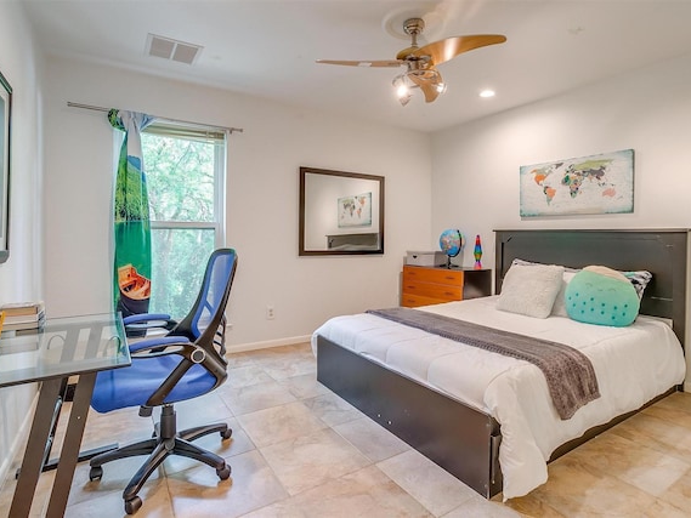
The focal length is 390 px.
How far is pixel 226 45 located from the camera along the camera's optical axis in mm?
2796

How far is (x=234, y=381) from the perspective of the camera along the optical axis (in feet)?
10.1

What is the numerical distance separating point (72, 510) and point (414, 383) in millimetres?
1614

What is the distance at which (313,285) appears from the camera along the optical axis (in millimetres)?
4272

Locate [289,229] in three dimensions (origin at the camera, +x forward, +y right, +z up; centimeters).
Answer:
(408, -57, 30)

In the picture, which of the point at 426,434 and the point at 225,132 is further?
the point at 225,132

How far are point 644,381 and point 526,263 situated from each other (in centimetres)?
141

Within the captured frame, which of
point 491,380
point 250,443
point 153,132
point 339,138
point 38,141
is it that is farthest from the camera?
point 339,138

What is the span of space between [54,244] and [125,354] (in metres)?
2.24

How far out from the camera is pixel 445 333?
7.92ft

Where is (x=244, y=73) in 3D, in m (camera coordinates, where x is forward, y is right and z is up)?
(3.26, -0.83, 1.53)

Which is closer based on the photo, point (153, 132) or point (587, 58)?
point (587, 58)

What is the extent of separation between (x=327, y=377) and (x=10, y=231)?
6.81ft

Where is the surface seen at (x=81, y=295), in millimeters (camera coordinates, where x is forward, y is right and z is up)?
(3200, -2088, -289)

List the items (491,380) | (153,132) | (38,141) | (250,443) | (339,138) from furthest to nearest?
1. (339,138)
2. (153,132)
3. (38,141)
4. (250,443)
5. (491,380)

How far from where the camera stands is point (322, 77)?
3.29m

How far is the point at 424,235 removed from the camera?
503cm

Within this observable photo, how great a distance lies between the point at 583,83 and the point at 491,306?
2.09 metres

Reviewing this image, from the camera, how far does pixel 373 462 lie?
78.4 inches

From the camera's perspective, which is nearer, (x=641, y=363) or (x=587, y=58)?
(x=641, y=363)

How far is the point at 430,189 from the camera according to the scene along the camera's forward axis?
5035 millimetres

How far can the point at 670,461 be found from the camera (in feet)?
6.37

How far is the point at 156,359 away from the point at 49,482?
0.68m
